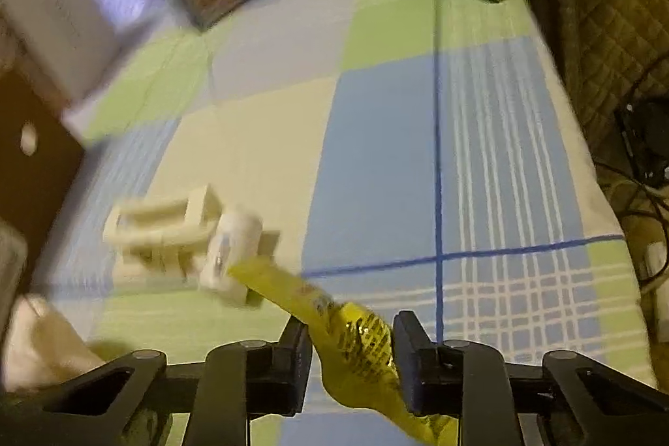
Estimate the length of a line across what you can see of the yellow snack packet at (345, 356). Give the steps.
True size ≈ 2.3 cm
Edge pixels: (322, 376), (385, 322)
Apparent size = sqrt((385 - 322)^2 + (376 - 322)^2) = 83 px
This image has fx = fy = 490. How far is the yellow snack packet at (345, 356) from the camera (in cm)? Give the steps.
Depth = focal length * true size / apparent size = 490 * 2.3 / 83 = 13.6 cm
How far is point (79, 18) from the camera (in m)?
0.51
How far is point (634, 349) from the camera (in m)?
0.18
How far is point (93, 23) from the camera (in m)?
0.53
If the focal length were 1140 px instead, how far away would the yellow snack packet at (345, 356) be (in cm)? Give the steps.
Depth = focal length * true size / apparent size = 1140 * 2.3 / 83 = 31.6 cm
